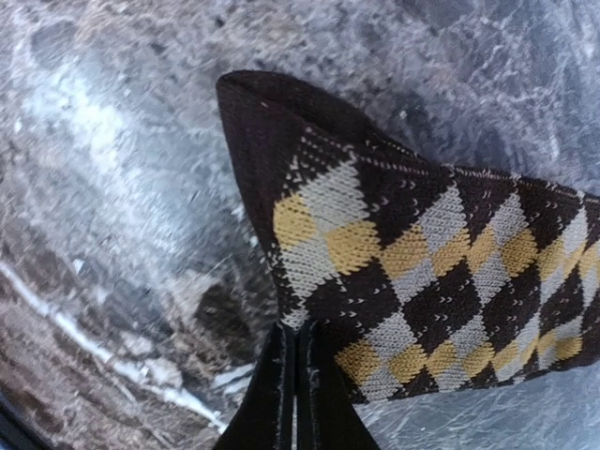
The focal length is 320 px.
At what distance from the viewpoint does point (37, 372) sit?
92 millimetres

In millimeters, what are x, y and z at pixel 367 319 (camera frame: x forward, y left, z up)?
(84, -21, -25)

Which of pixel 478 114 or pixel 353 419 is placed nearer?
pixel 353 419

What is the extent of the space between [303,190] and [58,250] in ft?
0.251

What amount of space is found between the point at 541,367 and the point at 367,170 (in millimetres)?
126

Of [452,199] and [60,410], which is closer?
[452,199]

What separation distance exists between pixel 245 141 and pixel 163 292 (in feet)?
0.164

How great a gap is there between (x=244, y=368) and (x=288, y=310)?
31mm

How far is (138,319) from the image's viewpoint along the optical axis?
0.293 feet

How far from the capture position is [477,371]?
0.095m

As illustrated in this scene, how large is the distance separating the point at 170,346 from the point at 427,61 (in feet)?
0.378

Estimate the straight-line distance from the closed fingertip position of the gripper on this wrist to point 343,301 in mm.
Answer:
16

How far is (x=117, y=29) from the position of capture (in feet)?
0.219

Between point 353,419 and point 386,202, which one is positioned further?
point 386,202

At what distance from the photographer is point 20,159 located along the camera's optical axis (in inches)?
2.85

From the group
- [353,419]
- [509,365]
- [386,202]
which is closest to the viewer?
[353,419]

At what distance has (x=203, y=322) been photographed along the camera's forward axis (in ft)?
0.300

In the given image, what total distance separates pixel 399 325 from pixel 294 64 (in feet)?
0.251

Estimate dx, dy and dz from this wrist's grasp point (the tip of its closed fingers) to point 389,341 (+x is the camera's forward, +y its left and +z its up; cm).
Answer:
(0.6, -2.8, -0.4)

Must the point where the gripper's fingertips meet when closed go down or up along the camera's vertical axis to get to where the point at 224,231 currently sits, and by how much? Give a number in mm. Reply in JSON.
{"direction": "up", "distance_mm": 29}

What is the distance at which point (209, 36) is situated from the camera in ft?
0.231

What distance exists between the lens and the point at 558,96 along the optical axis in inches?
3.23

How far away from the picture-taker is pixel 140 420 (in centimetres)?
10.1

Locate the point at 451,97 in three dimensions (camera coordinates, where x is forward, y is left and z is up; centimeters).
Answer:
(8.0, -4.6, 3.7)

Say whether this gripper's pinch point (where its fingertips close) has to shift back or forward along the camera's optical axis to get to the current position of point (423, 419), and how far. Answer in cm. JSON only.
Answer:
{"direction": "forward", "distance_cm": 3.4}

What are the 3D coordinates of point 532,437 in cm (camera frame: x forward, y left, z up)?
(14.0, -16.2, -14.2)

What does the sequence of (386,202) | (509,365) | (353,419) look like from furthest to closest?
(509,365) → (386,202) → (353,419)
